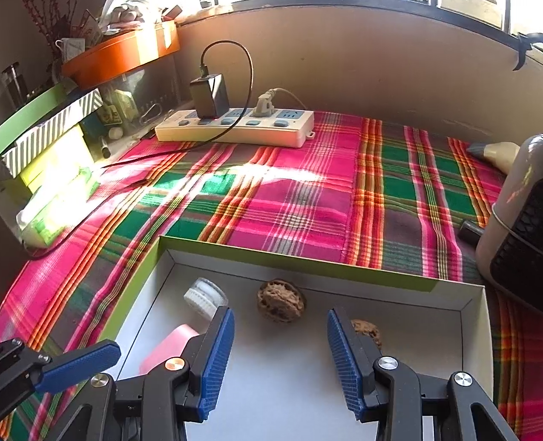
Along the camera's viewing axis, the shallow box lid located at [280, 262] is 16.9 centimetres out.
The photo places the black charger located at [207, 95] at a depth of 34.6 centimetres.
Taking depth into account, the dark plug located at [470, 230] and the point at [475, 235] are 0.7 centimetres apart.
